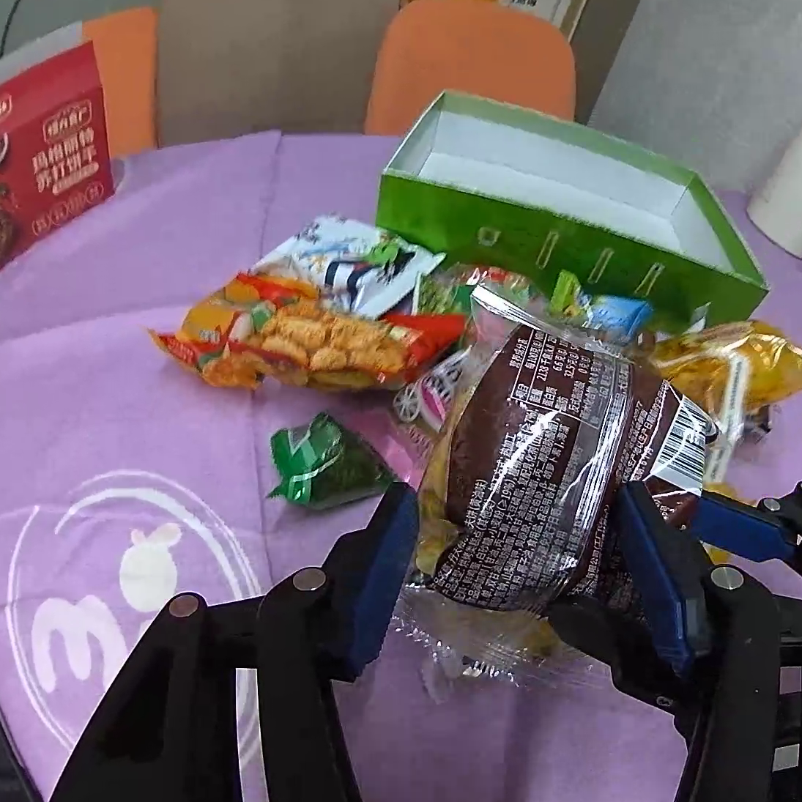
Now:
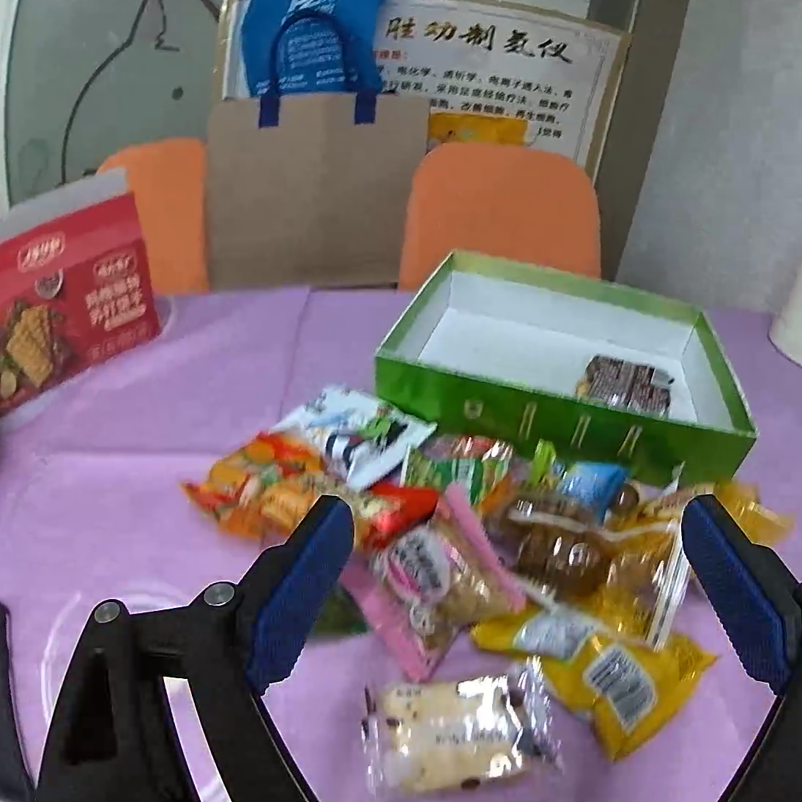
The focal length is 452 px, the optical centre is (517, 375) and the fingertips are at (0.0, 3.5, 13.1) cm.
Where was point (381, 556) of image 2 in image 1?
[412, 389]
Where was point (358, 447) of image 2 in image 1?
[365, 274]
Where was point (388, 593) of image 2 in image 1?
[421, 429]
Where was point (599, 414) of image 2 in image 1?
[623, 247]
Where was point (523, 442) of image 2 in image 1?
[540, 274]
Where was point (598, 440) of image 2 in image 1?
[615, 277]
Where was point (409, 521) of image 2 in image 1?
[435, 349]
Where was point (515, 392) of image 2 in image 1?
[542, 215]
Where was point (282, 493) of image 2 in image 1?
[288, 321]
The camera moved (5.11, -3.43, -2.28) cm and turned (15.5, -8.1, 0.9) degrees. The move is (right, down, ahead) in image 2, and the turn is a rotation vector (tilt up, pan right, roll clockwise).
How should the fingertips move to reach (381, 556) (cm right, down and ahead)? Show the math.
In image 1: (412, 389)
Lens distortion: too large to triangulate
Depth by eye ≈ 20.8 cm
Right of the camera ≈ -6.9 cm
Down from the camera ≈ 9.1 cm
Offset = (right, down, depth) - fingertips = (-6.9, 9.1, 20.8) - (0.0, 3.5, 13.1) = (-6.9, 5.6, 7.7) cm
Between the fingers? no
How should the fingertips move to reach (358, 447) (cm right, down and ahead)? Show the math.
In image 1: (365, 274)
Lens distortion: small
With the camera's turn undone = (365, 274) rotated by (-15.5, 8.1, -0.9) degrees = (436, 401)
Disparity in x = 436 - 358 = 78 px
Pixels from centre = 436 - 517 = -81 px
Depth = (focal length × move right - pixels from centre × move ahead) / disparity = (452 × 5.11 - (-81) × (-2.28)) / 78 = (2309.72 - 184.68) / 78 = 2125.04 / 78 = 27.2 cm
Right of the camera ≈ -10.1 cm
Down from the camera ≈ 4.6 cm
Offset = (right, down, depth) - fingertips = (-10.1, 4.6, 27.2) - (0.0, 3.5, 13.1) = (-10.1, 1.1, 14.1) cm
Between the fingers? no
